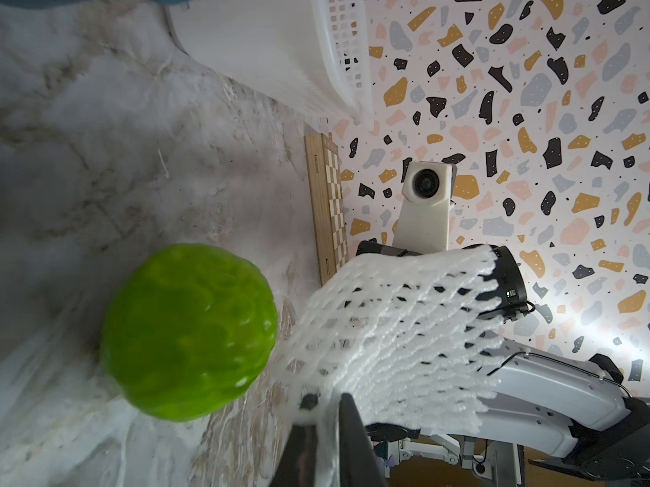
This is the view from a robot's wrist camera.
[request] Before I do anything, I need to know how wide the apple is. Measure in inches.
[reply] 2.5
